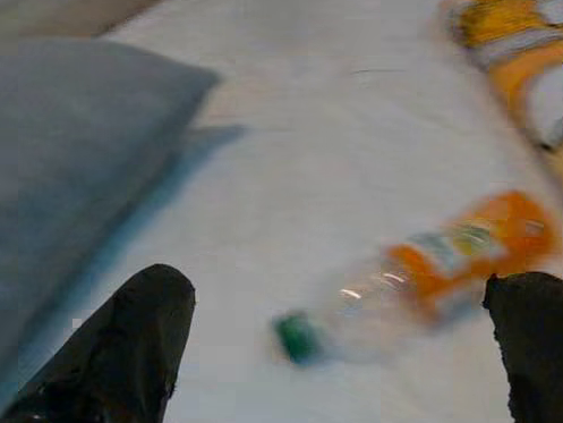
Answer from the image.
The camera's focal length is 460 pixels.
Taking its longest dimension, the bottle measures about 180 millimetres.
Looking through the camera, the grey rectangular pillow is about 351 millimetres away.
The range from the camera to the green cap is 279 millimetres.
